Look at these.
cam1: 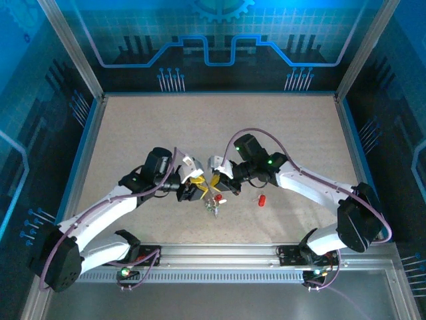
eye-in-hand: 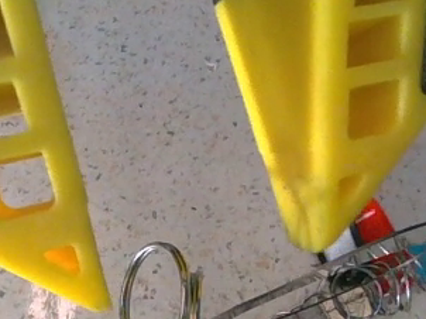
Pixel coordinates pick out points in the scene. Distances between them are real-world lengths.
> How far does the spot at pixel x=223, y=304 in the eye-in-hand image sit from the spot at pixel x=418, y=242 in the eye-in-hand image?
Around 9.5 cm
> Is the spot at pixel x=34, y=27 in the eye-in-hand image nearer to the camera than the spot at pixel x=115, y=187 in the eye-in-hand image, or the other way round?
The spot at pixel x=34, y=27 in the eye-in-hand image
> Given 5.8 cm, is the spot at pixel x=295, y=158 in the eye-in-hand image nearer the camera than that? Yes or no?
No
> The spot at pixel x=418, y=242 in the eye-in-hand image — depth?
Around 26.1 cm
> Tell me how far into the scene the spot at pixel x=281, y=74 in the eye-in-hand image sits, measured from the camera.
Around 10.6 cm
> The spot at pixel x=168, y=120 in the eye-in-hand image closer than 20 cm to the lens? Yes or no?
No
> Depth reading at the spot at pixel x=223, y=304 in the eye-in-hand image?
Around 25.6 cm
